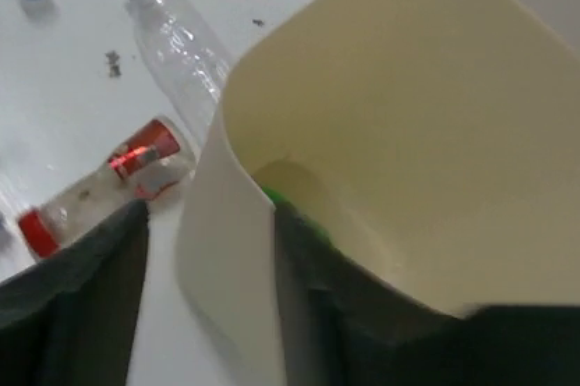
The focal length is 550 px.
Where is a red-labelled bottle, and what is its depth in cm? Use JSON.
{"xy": [154, 160], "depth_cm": 44.4}
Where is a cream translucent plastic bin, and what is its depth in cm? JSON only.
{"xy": [423, 119], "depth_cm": 38.8}
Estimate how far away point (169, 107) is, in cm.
53.4
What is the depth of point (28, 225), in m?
0.423
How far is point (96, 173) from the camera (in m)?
0.452
